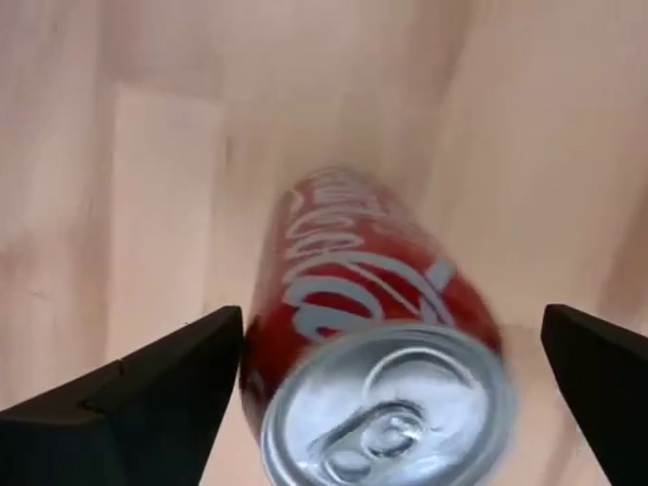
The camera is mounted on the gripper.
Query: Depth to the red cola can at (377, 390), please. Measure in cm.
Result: 8.4
